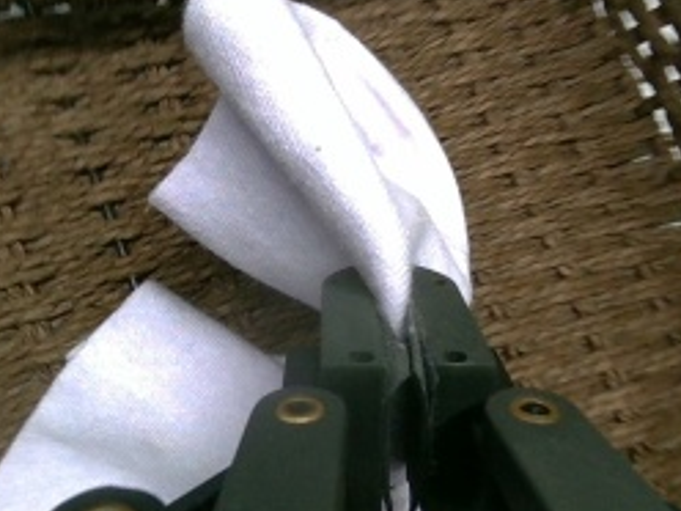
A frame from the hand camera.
Q1. Depth order question: does pixel [495, 207] come after pixel [48, 237] going away from the camera?
A1. yes

Q2. Which of pixel [243, 284] and pixel [168, 484] is the camera farther from?
A2. pixel [243, 284]

Q3. What's the range from the camera to pixel [671, 278]?
A3. 8.1 inches

Q4. From this vantage point, how far off is pixel [1, 361]?
A4. 5.8 inches

Q5. Camera distance of pixel [635, 300]?
A5. 7.8 inches

